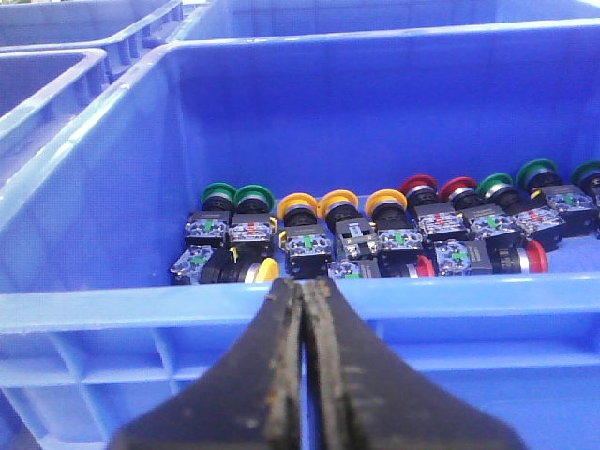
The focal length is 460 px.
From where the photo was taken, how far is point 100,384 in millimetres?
156

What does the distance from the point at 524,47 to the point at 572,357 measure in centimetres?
32.3

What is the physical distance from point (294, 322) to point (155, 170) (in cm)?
26.1

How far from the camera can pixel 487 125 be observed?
42.7 cm

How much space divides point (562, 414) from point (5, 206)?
0.22 metres

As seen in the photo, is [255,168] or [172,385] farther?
[255,168]

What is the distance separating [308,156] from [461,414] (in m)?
0.38

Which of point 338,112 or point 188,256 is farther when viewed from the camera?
point 338,112

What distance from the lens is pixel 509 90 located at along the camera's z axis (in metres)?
0.41

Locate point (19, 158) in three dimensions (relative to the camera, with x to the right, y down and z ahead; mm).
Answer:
(-157, -26, 261)

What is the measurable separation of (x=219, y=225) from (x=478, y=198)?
0.741 ft

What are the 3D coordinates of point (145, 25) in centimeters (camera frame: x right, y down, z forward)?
(-16.3, -19.0, 49.2)

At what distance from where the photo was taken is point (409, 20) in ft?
2.17

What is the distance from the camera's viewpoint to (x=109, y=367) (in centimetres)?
14.9

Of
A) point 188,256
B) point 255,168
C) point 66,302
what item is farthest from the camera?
point 255,168

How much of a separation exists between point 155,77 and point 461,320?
0.29 m

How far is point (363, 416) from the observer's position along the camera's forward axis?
61 mm

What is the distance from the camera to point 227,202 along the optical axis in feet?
1.36

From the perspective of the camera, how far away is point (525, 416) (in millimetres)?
171

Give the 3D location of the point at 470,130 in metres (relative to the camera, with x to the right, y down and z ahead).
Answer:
(0.157, -0.070, 0.429)

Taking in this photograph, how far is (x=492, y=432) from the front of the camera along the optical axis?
0.188ft

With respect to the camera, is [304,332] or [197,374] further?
[197,374]

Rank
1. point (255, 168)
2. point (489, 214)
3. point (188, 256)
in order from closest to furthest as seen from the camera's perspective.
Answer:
point (188, 256) → point (489, 214) → point (255, 168)
